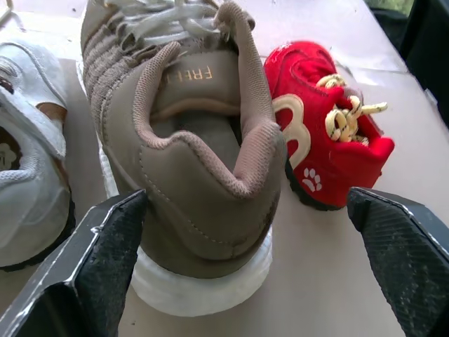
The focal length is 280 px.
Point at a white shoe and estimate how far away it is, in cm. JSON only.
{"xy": [36, 205], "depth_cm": 12.9}
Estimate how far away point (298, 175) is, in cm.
18.7
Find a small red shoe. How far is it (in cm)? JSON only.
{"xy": [339, 151], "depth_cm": 16.0}
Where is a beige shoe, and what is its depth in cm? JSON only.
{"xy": [173, 76], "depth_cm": 10.8}
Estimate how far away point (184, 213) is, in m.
0.09
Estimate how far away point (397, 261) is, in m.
0.07
